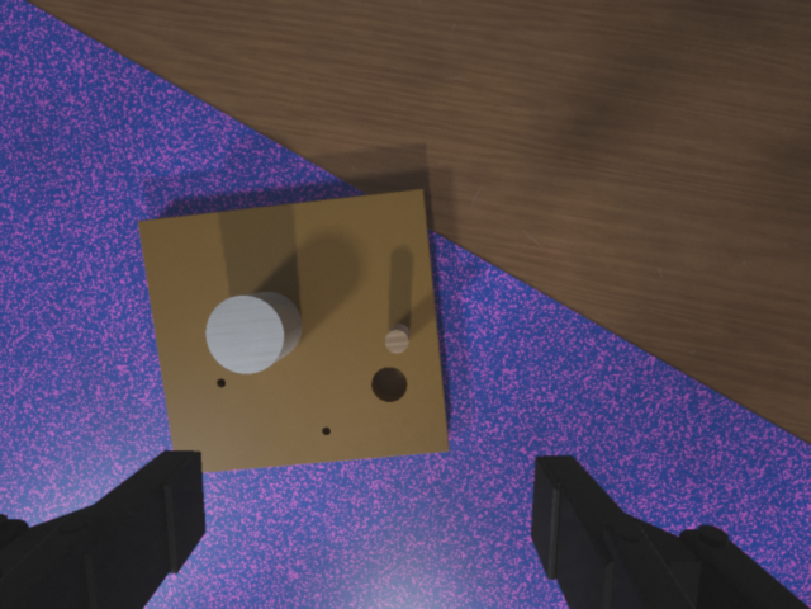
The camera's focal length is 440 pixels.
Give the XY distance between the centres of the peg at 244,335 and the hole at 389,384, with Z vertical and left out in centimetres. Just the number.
6
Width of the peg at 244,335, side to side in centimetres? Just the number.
3
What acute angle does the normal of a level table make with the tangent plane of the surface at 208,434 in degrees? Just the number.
90
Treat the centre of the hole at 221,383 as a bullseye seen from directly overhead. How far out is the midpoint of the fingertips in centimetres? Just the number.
8
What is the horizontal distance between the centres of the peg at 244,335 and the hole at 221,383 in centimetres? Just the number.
4
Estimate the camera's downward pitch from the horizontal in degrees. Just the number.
85
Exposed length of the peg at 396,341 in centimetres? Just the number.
2
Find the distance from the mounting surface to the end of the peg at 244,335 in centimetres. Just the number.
3
